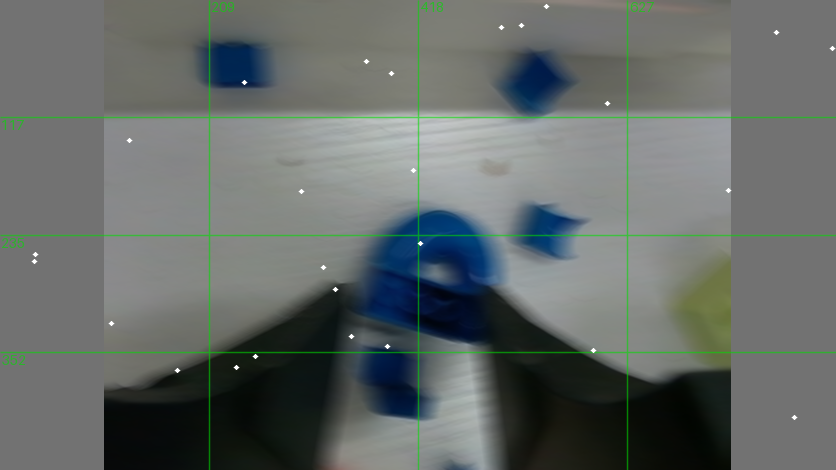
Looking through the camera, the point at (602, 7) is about 0.128 m away.
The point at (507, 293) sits 0.172 m from the camera.
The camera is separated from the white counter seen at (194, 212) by 0.146 m.
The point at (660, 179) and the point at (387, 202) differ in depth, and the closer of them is the point at (387, 202).
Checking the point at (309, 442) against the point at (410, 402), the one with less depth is the point at (309, 442).
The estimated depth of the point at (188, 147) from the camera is 0.145 m.
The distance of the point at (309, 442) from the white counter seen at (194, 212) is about 0.080 m.
